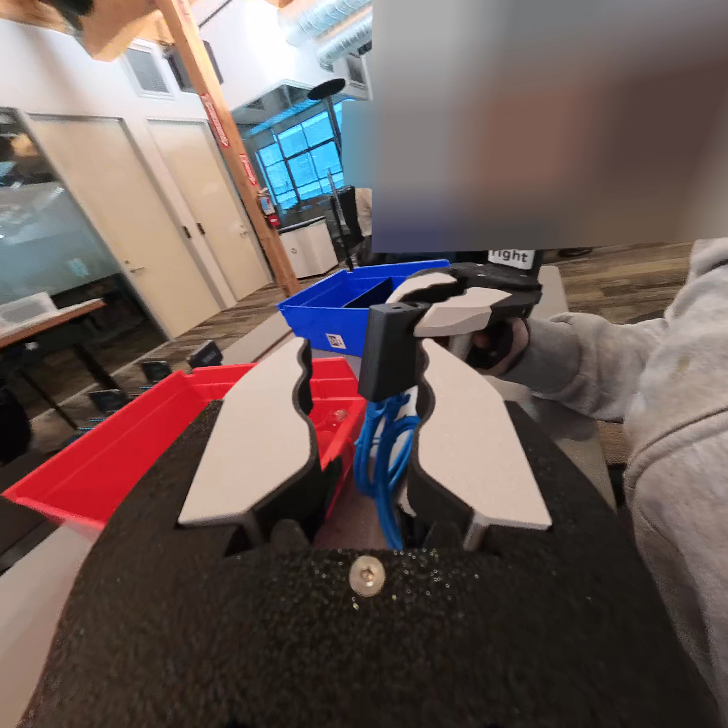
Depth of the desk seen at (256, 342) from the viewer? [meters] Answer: 0.775 m
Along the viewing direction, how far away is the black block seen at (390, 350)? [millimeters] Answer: 180 mm
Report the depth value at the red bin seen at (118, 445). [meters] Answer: 0.369 m
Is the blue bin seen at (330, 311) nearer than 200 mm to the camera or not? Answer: nope
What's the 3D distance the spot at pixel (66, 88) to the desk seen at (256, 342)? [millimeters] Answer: 4453 mm
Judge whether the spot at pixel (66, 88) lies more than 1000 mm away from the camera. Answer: yep
